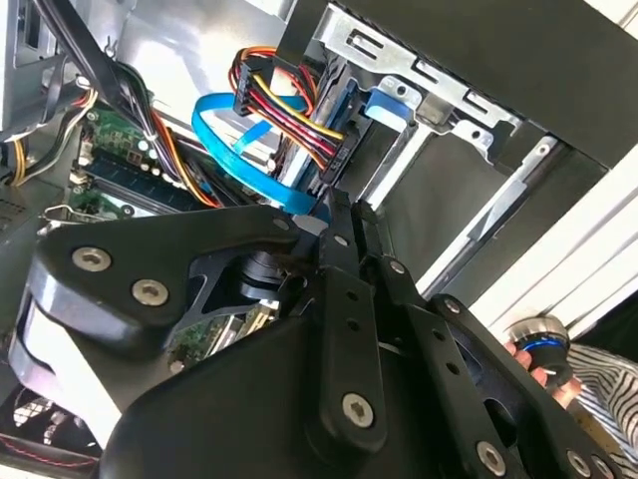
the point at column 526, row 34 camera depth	12.4cm
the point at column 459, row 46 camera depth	12.6cm
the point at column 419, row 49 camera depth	12.7cm
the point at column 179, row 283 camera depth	7.9cm
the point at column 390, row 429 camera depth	7.4cm
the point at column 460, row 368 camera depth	8.8cm
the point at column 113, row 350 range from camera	6.9cm
